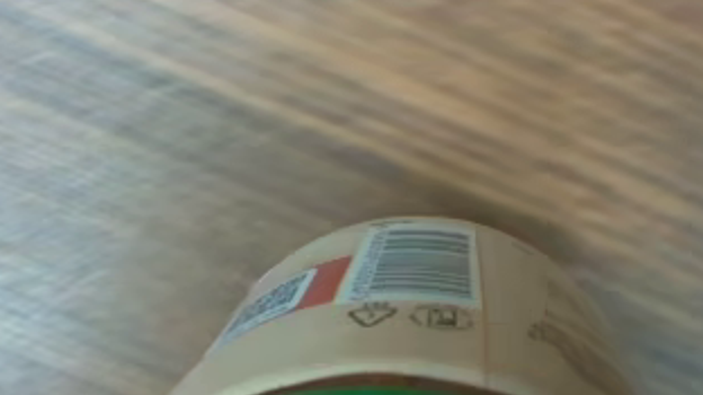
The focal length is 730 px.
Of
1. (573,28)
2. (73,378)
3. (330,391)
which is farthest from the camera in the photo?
(73,378)

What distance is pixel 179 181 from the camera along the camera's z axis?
0.452 ft

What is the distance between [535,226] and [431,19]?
0.040 metres

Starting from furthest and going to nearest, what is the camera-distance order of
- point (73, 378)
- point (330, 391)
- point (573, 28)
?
point (73, 378) > point (573, 28) > point (330, 391)

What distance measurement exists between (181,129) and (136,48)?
0.61 inches

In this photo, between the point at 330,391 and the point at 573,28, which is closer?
the point at 330,391

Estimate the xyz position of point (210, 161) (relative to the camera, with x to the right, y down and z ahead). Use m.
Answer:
(-0.025, -0.006, 0.136)

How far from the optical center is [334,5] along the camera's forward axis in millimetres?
126

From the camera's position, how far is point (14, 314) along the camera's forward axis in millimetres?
150

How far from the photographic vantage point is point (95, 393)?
5.97 inches

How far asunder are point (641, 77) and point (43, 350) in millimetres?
126

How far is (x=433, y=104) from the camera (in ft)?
0.419

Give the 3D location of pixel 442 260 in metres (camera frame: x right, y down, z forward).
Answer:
(0.013, 0.009, 0.103)

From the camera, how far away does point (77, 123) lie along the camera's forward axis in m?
0.138

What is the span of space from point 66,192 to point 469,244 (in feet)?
0.254

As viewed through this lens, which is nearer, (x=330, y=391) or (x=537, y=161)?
(x=330, y=391)

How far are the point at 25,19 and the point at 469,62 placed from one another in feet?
0.255

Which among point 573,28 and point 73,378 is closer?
point 573,28

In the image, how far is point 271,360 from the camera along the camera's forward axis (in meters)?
0.078

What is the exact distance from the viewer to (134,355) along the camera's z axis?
0.486ft

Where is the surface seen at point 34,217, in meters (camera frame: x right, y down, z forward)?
(-0.060, 0.004, 0.144)

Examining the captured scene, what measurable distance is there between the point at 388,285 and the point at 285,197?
0.156ft

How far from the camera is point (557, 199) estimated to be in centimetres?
12.8
